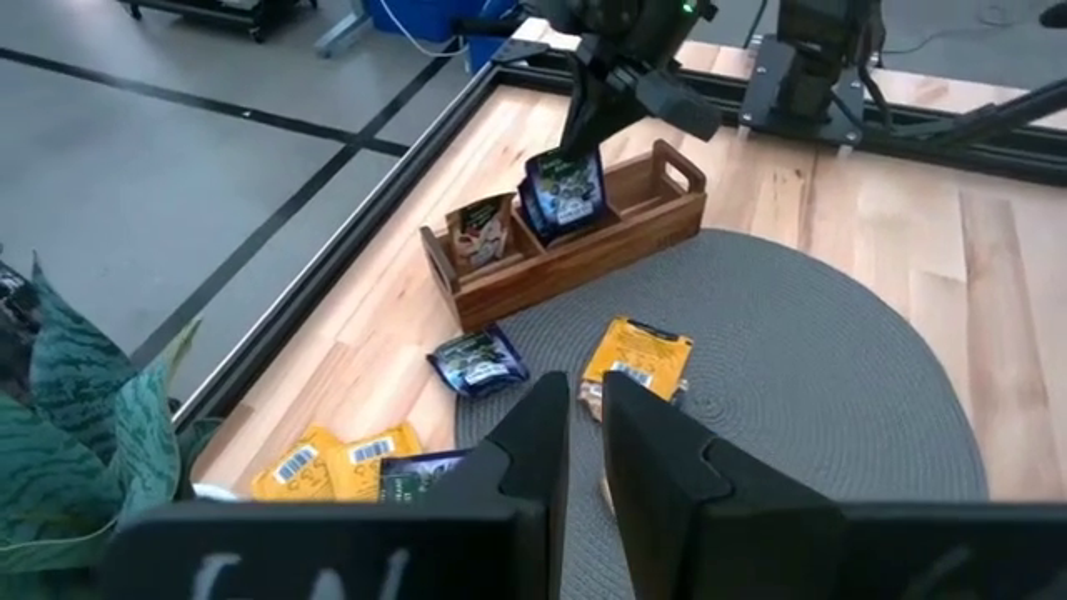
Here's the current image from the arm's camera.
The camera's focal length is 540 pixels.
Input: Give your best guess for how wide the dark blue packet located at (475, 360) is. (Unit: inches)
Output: Approx. 2.4 in.
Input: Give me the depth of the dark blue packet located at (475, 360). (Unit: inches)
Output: Approx. 16.4 in.
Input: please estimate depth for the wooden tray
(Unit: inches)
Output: Approx. 17.0 in.
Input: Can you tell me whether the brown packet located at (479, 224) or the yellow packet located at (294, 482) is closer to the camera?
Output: The yellow packet.
